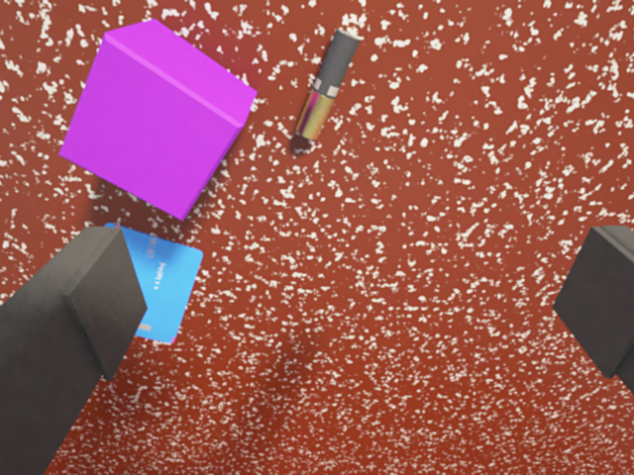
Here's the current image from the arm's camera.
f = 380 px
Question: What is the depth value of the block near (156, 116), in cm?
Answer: Approx. 12 centimeters

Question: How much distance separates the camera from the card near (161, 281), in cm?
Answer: Approx. 23 centimeters

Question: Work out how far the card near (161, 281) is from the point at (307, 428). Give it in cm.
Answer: Approx. 19 centimeters

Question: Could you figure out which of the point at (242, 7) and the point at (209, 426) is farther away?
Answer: The point at (209, 426)

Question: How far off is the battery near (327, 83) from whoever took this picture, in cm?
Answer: Approx. 16 centimeters

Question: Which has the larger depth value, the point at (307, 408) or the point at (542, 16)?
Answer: The point at (307, 408)

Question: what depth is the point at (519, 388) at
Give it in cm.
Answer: Approx. 30 centimeters

